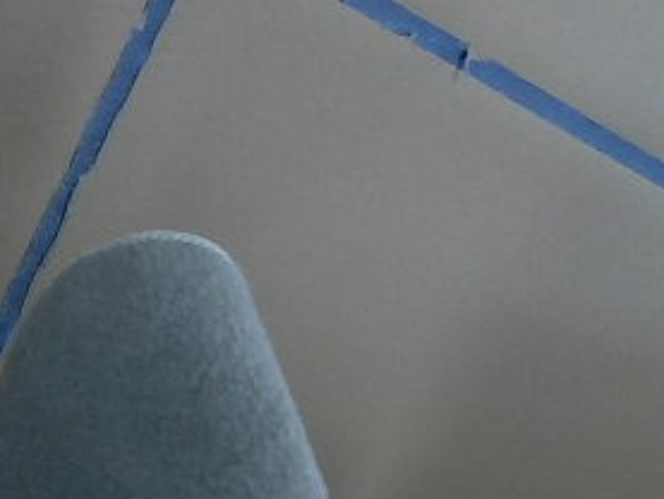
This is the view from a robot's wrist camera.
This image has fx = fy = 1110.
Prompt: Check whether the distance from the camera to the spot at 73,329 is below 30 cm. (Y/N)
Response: Y

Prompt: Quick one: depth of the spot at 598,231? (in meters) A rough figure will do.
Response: Approximately 0.52 m

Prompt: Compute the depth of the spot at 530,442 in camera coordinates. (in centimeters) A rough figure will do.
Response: Approximately 55 cm

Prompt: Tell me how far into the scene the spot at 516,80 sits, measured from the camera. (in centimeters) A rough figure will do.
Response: Approximately 47 cm

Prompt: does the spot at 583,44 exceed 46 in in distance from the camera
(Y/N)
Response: N

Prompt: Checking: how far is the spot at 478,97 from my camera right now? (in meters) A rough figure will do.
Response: Approximately 0.46 m

